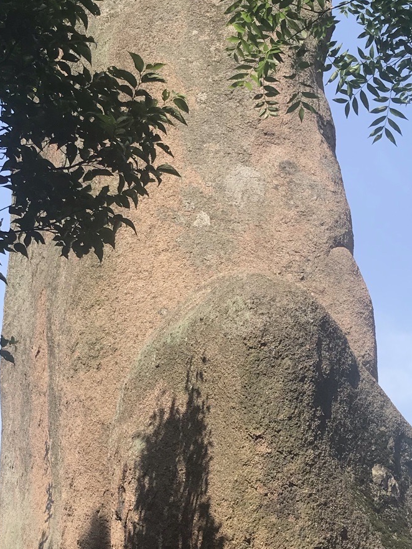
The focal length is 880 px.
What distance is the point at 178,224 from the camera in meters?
8.02

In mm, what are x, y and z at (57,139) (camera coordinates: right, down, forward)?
(-958, -865, 5786)

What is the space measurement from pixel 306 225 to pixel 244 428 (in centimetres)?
304

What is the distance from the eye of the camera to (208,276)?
7708mm

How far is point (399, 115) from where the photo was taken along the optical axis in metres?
7.47

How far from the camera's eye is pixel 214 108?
8.65 metres

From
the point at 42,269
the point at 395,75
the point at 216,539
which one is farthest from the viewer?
the point at 42,269

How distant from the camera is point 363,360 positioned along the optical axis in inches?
312

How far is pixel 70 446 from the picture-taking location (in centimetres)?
775

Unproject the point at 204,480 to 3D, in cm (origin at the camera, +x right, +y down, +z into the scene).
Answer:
(-1, 138, 581)

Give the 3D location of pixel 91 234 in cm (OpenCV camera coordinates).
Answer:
(-76, -26, 594)

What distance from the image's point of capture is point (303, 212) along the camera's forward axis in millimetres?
8368

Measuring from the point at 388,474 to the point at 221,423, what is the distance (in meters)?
1.27

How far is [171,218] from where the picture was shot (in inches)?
317

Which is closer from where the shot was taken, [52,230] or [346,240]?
[52,230]

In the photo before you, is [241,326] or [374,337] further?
[374,337]

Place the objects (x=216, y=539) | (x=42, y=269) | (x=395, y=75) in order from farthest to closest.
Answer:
(x=42, y=269), (x=395, y=75), (x=216, y=539)

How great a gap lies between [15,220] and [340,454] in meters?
2.69

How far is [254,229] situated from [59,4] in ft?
10.2

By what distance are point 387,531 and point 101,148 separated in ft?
10.5

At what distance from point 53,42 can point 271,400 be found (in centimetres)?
267

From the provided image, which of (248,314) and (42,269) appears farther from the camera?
(42,269)

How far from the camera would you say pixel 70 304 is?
8.14m
